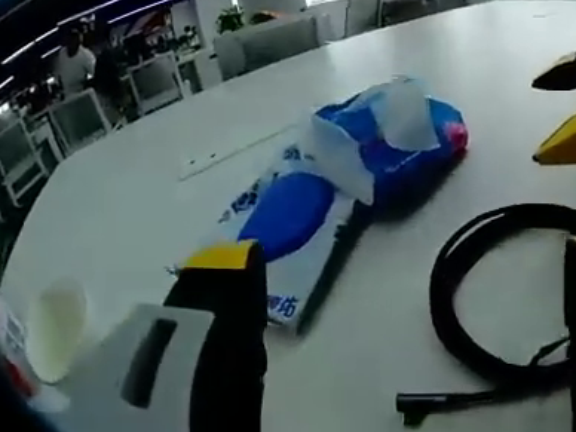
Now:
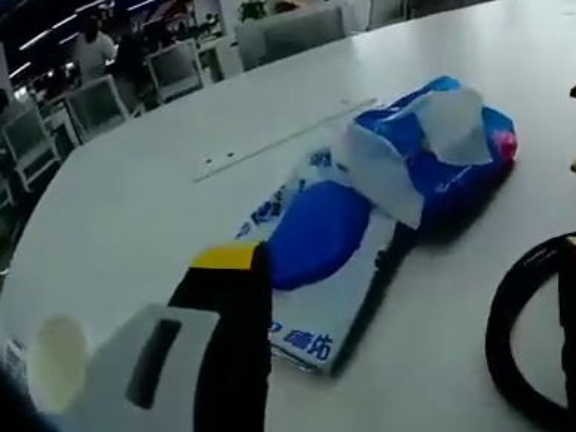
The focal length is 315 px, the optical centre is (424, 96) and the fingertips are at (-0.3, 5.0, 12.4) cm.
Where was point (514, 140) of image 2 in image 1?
[465, 130]
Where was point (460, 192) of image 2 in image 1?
[411, 173]
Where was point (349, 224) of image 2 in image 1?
[315, 206]
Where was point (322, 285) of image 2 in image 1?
[290, 257]
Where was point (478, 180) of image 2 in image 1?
[428, 164]
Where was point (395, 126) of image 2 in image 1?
[351, 117]
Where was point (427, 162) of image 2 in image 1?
[381, 148]
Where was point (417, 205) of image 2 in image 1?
[369, 183]
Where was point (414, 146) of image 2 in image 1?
[369, 135]
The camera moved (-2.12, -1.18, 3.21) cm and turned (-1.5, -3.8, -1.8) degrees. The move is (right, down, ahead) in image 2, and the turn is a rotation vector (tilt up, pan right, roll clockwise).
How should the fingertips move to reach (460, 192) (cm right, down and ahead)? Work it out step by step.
In image 1: (411, 173)
Lens distortion: too large to triangulate
Depth ≈ 20.7 cm
Right of the camera ≈ 2.5 cm
Down from the camera ≈ 6.6 cm
Offset = (right, down, depth) - fingertips = (2.5, 6.6, 20.7) - (-0.3, 5.0, 12.4) = (2.8, 1.6, 8.3) cm
Would the fingertips close on that exact spot? no
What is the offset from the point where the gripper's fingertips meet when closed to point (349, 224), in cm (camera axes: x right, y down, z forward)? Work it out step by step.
In image 1: (315, 206)
Lens distortion: significant, but it mostly cancels in the depth
Without the rotation = (315, 206) rotated by (1.5, 3.8, 1.8) degrees = (336, 192)
Disparity in y = 192 - 224 = -32 px
Pixels from centre = 192 - 96 = 96 px
Depth = (focal length * move down - pixels from centre * move ahead) / disparity = (315 * (-1.18) - 96 * 3.21) / (-32) = (-371.7 - 308.16) / (-32) = -679.86 / (-32) = 21.2 cm
Right of the camera ≈ -5.5 cm
Down from the camera ≈ 9.4 cm
Offset = (right, down, depth) - fingertips = (-5.5, 9.4, 21.2) - (-0.3, 5.0, 12.4) = (-5.2, 4.4, 8.8) cm
Would the fingertips close on that exact spot? no
